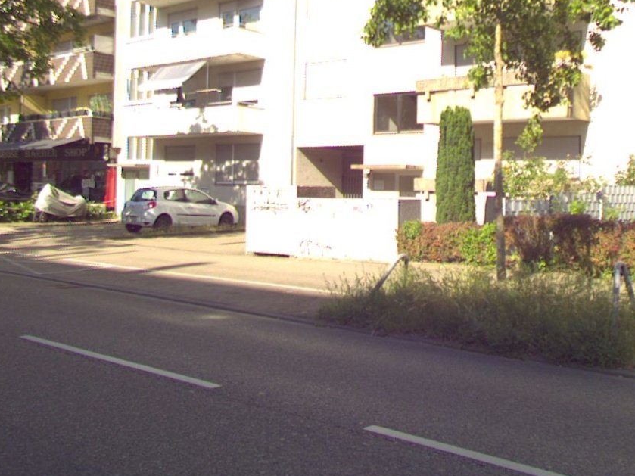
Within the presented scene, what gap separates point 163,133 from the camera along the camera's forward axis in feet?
95.6

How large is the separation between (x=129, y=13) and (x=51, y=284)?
75.2 feet

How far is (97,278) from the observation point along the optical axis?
46.0 feet

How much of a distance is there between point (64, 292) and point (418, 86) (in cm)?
1382

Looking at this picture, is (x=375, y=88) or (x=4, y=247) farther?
(x=375, y=88)

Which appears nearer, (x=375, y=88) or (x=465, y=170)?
(x=465, y=170)

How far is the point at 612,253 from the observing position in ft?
38.0

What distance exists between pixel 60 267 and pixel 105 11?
20051mm

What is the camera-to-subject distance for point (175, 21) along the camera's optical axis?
30.9 meters

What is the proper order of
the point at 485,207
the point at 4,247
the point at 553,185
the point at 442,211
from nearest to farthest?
the point at 553,185
the point at 442,211
the point at 485,207
the point at 4,247

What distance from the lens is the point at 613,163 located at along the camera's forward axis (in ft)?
62.3

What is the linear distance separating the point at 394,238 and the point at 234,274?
314 centimetres

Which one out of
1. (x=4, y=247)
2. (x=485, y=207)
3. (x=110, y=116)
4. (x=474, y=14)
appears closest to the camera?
(x=474, y=14)

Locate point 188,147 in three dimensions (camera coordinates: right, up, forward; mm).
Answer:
(-5138, 3538, 30411)

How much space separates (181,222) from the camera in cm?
2429

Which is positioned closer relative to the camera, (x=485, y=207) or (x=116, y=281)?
(x=116, y=281)

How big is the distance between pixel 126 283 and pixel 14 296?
2.06m

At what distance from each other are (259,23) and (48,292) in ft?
58.6

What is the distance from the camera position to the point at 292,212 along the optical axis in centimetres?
1660

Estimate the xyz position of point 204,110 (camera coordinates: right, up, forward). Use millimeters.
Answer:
(-4115, 4562, 27572)

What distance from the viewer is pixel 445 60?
72.8 ft

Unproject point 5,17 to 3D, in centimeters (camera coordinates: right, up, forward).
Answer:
(-854, 588, 2066)

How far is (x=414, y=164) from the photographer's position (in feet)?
75.7
